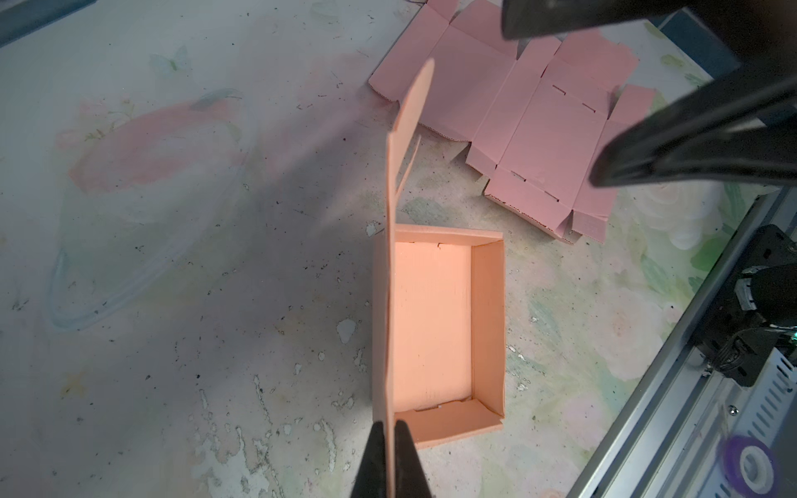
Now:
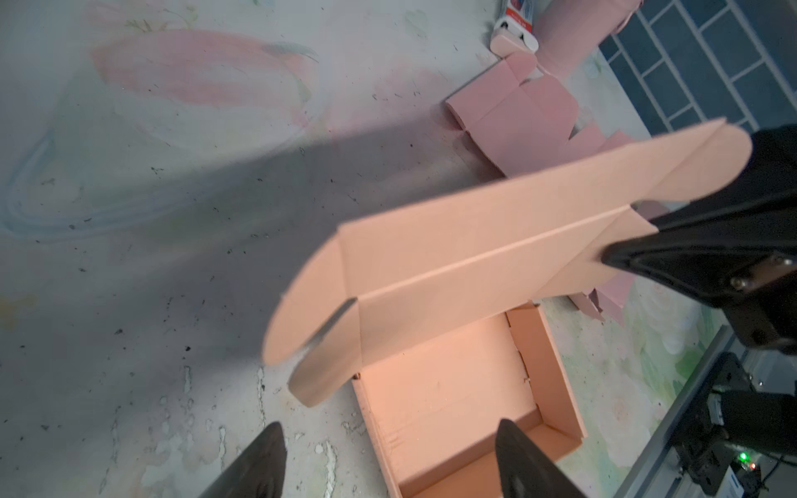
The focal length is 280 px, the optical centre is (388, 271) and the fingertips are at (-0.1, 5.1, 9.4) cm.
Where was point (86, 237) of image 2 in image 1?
[107, 316]
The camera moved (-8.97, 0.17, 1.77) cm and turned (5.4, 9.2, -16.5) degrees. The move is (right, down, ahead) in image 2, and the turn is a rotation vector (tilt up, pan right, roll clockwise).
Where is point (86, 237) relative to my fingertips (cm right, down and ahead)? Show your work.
In image 1: (107, 316)
Lens distortion: small
Without the rotation = (107, 316) rotated by (-5.4, -9.2, 16.5) degrees = (-10, 248)
Shift in x = -10 − 86 = -96 px
Pixels from centre = -10 − 388 = -398 px
Depth = (focal length × move right − pixels from centre × move ahead) ÷ shift = (280 × (-8.97) − (-398) × 1.77) ÷ (-96) = (-2511.6 − (-704.46)) ÷ (-96) = -1807.14 ÷ (-96) = 18.8 cm
Right of the camera = (x − centre x) × depth ÷ focal length = (86 − 388) × 18.8 ÷ 280 = -20.3 cm
Down from the camera = (y − centre y) × depth ÷ focal length = (237 − 271) × 18.8 ÷ 280 = -2.3 cm
Offset = (right, down, depth) − fingertips = (-20.3, -2.3, 18.8) − (-0.1, 5.1, 9.4) = (-20.2, -7.4, 9.4) cm
If I closed now, would that point be between the fingertips? no
